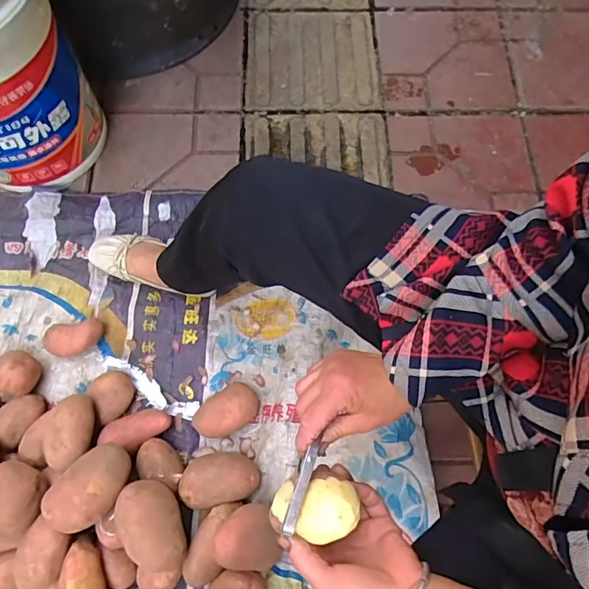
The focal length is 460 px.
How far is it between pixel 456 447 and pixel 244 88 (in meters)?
0.843

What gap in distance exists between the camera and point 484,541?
0.419 metres

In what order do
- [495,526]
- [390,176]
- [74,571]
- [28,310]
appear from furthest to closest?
1. [390,176]
2. [28,310]
3. [74,571]
4. [495,526]

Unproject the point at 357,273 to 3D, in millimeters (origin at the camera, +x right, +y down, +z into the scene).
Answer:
(60, -21, 444)

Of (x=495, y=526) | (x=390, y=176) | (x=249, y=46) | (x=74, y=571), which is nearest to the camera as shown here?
(x=495, y=526)

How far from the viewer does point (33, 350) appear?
815mm

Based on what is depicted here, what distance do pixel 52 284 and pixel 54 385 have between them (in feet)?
0.590

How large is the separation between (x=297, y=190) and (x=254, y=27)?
2.687 ft

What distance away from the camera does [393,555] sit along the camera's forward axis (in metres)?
0.392

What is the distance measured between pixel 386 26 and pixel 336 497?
1082 mm

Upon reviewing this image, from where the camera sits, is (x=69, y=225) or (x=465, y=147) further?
(x=465, y=147)

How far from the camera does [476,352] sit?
16.08 inches

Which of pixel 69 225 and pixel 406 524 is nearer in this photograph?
pixel 406 524

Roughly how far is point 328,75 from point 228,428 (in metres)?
0.776

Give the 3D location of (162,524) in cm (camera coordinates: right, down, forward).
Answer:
(-18.4, 32.0, 64.1)

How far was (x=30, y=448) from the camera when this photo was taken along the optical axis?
71.2cm

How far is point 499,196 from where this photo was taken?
932 millimetres

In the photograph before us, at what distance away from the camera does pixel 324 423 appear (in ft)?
1.348

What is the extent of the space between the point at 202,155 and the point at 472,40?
69.4cm

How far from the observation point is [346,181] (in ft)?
1.574

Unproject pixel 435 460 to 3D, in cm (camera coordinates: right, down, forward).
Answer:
(23.6, 27.8, 77.3)

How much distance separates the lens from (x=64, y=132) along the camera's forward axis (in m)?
0.822

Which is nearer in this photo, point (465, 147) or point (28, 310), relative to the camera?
point (28, 310)
